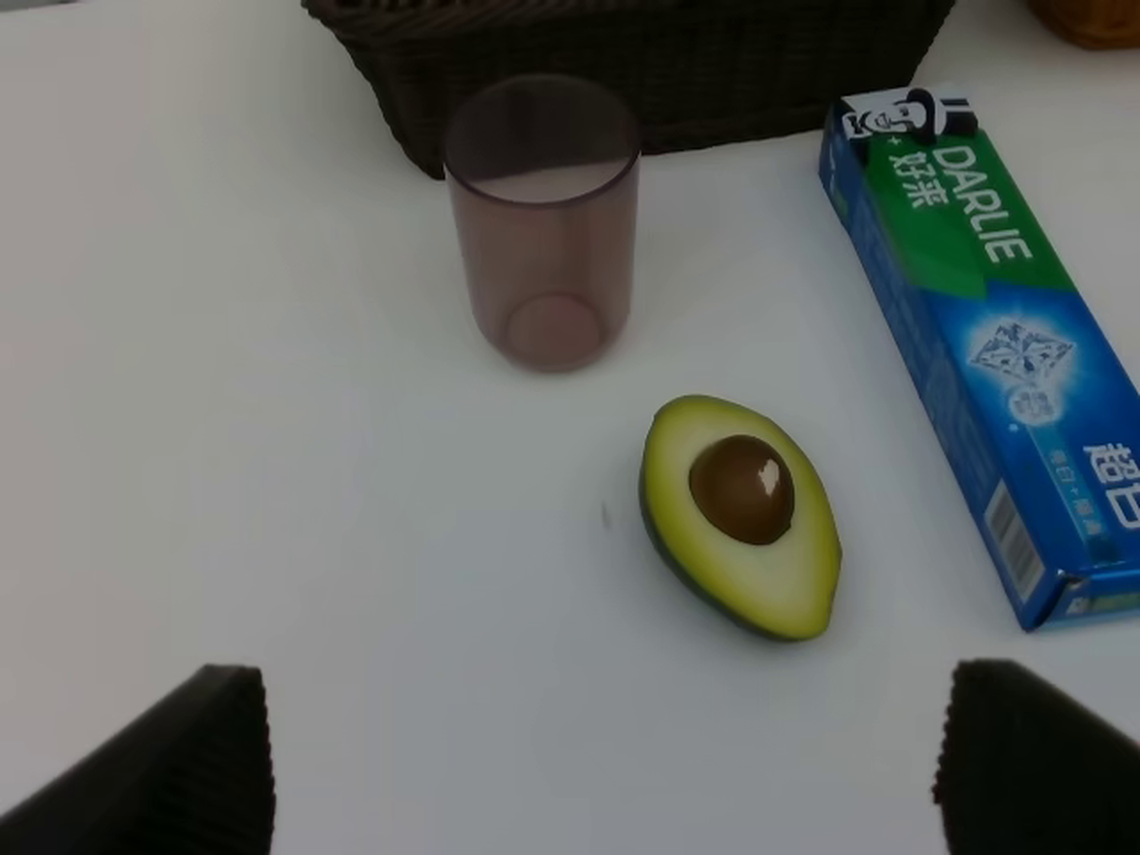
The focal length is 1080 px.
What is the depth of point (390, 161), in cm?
49.8
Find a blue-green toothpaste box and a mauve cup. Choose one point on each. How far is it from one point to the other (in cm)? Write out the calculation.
Blue-green toothpaste box: pixel (1030, 401), depth ≈ 36.7 cm
Mauve cup: pixel (544, 146), depth ≈ 39.0 cm
Offset across the image ≈ 18.8 cm
Depth offset = 39.0 − 36.7 = 2.3 cm
Total distance = √(offset across the image² + depth offset²) = √(18.8² + 2.3²) = 18.9 cm
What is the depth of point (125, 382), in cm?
42.2
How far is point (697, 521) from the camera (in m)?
0.349
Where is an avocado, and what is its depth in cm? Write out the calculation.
Location: (738, 517)
Edge pixels: (653, 425), (830, 602)
Span in pixels = √((830 − 653)² + (602 − 425)²) = 250 px
Actual span ≈ 8.1 cm
Depth = focal length × actual span / span in pixels = 1080 × 8.1 / 250 = 35.0 cm
